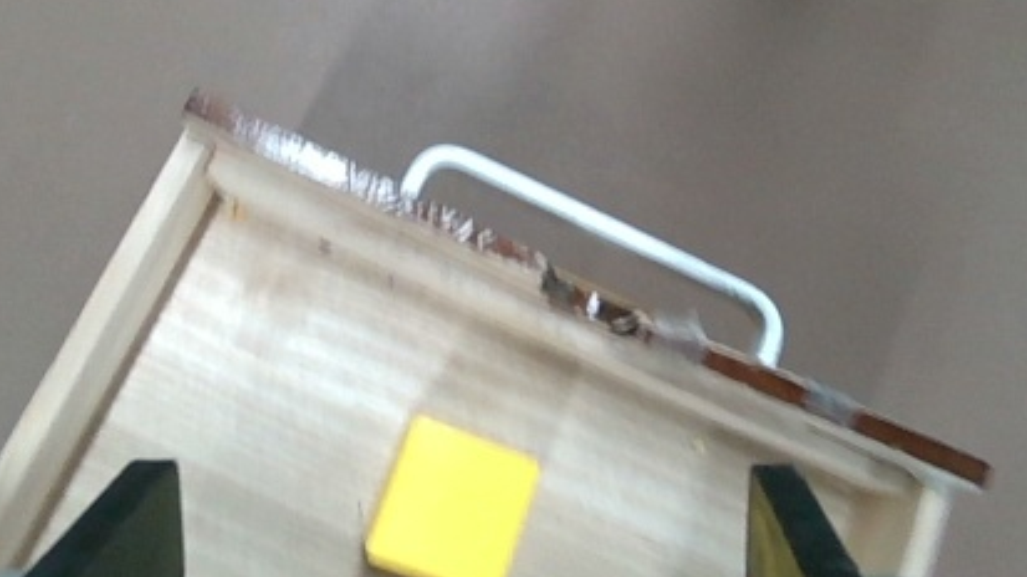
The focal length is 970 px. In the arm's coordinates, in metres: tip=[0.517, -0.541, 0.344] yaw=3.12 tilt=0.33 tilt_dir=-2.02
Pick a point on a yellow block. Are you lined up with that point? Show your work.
Yellow block: at (453, 508)
Spot straight below the gripper: (425, 437)
Error right in the image ≈ 0.011 m
Error up in the image ≈ -0.025 m
Image right, in the arm's axes = (cos(yaw), sin(yaw)) = (cos(3.12), sin(3.12)) = (-1.000, 0.022)
Image up, in the arm's axes = (-sin(yaw), cos(yaw)) = (-0.022, -1.000)
Move = error right · image right + error up · image up = 0.011 · (-1.000, 0.022) + (-0.025) · (-0.022, -1.000) = (-0.010, 0.025) m
Target = tip + move = (0.517, -0.541) + (-0.010, 0.025) = (0.507, -0.516) m
Distance to move = √((-0.010)² + 0.025²) = 0.027 m
Lined up (within 0.02 m)? 0.027 ≥ 0.02, so no
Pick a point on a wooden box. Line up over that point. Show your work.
Wooden box: at (282, 309)
Spot straight below the gripper: (425, 437)
Error right in the image ≈ -0.056 m
Error up in the image ≈ 0.048 m
Image right, in the arm's axes = (cos(yaw), sin(yaw)) = (cos(3.12), sin(3.12)) = (-1.000, 0.022)
Image up, in the arm's axes = (-sin(yaw), cos(yaw)) = (-0.022, -1.000)
Move = error right · image right + error up · image up = -0.056 · (-1.000, 0.022) + 0.048 · (-0.022, -1.000) = (0.055, -0.049) m
Target = tip + move = (0.517, -0.541) + (0.055, -0.049) = (0.572, -0.590) m
Distance to move = √(0.055² + (-0.049)²) = 0.074 m
Lined up already (within 0.02 m)? 0.074 ≥ 0.02, so no
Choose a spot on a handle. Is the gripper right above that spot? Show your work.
Handle: at (463, 160)
Spot straight below the gripper: (425, 437)
Error right in the image ≈ 0.027 m
Error up in the image ≈ 0.136 m
Image right, in the arm's axes = (cos(yaw), sin(yaw)) = (cos(3.12), sin(3.12)) = (-1.000, 0.022)
Image up, in the arm's axes = (-sin(yaw), cos(yaw)) = (-0.022, -1.000)
Move = error right · image right + error up · image up = 0.027 · (-1.000, 0.022) + 0.136 · (-0.022, -1.000) = (-0.030, -0.135) m
Target = tip + move = (0.517, -0.541) + (-0.030, -0.135) = (0.487, -0.676) m
Distance to move = √((-0.030)² + (-0.135)²) = 0.138 m
Lined up (within 0.02 m)? 0.138 ≥ 0.02, so no
